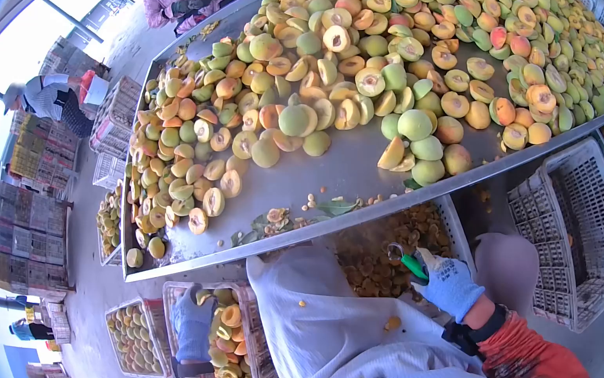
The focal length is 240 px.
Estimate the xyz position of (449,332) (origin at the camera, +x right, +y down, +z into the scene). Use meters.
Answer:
(0.224, 0.219, 0.269)

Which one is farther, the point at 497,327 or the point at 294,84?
the point at 294,84

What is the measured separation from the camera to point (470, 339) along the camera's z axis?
0.768 feet

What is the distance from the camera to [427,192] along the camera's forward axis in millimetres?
353

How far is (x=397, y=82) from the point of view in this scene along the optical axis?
1.383ft

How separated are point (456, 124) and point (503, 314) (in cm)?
34.1

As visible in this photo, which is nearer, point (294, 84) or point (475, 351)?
point (475, 351)

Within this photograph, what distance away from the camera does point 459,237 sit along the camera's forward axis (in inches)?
18.07

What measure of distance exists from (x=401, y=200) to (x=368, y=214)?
59mm

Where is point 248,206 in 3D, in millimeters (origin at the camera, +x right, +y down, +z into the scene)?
(-123, 38, 538)

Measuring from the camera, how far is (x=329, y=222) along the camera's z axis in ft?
1.33

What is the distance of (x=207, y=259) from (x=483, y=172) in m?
0.58

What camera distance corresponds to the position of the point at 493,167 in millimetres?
326

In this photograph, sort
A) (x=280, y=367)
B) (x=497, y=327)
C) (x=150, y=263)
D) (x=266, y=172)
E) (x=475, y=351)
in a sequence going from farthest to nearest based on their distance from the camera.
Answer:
(x=150, y=263), (x=266, y=172), (x=280, y=367), (x=475, y=351), (x=497, y=327)

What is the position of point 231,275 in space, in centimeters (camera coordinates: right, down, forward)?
(-31.1, 37.0, 96.5)

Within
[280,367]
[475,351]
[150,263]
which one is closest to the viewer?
[475,351]

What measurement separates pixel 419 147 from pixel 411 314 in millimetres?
321

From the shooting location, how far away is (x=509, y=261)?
0.30 meters

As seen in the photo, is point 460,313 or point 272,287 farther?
point 272,287

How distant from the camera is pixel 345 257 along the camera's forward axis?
0.67 meters

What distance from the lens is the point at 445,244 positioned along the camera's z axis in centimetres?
55.6

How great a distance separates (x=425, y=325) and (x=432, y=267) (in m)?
0.16

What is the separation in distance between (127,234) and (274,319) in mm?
607
